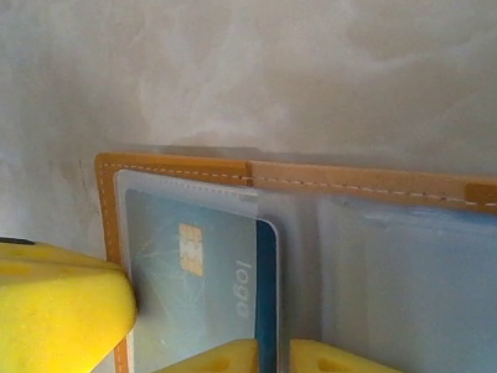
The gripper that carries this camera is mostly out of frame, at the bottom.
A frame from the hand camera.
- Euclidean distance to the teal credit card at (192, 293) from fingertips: 3 centimeters.
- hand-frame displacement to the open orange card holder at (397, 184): Right 2 centimeters, up 4 centimeters, forward 0 centimeters.
